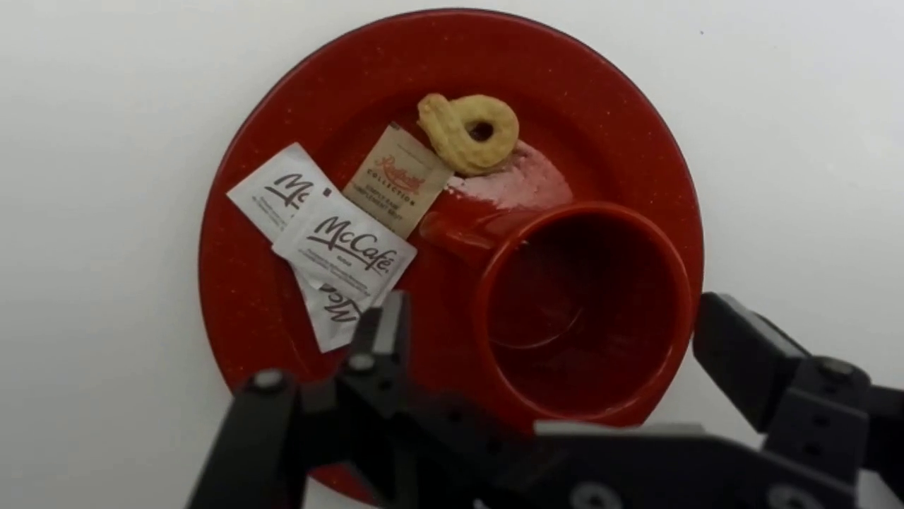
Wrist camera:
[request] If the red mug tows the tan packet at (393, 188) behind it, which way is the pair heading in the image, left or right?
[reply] right
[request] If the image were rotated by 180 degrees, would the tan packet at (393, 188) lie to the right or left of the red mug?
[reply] right
